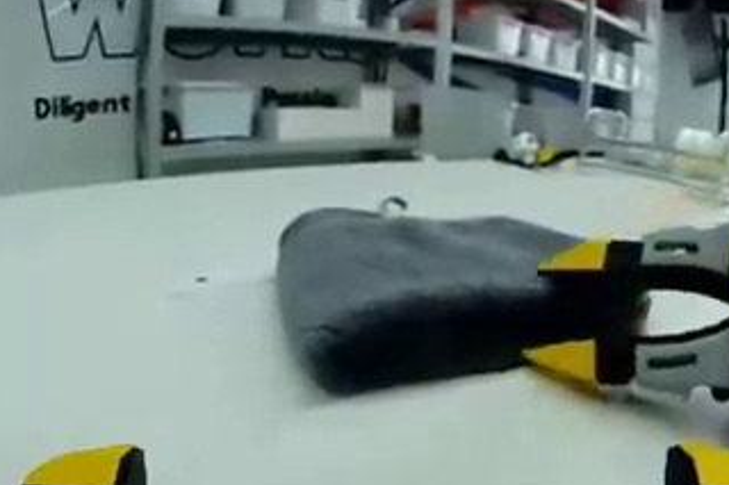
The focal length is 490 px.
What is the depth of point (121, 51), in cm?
206.1
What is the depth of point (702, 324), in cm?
33.1
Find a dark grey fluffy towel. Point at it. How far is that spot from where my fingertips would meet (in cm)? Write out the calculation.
Where the fingertips would meet: pixel (392, 428), depth ≈ 12.4 cm
Dark grey fluffy towel: pixel (388, 299), depth ≈ 24.8 cm
Ahead = object depth - fingertip depth = 24.8 - 12.4 = 12.4 cm
Right of the fingertips ≈ -0.5 cm
Down from the fingertips ≈ -2.1 cm
Straight-line distance = √(ahead² + right² + down²) = √(12.4² + (-0.5)² + (-2.1)²) = 12.6 cm
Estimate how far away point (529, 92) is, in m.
3.958
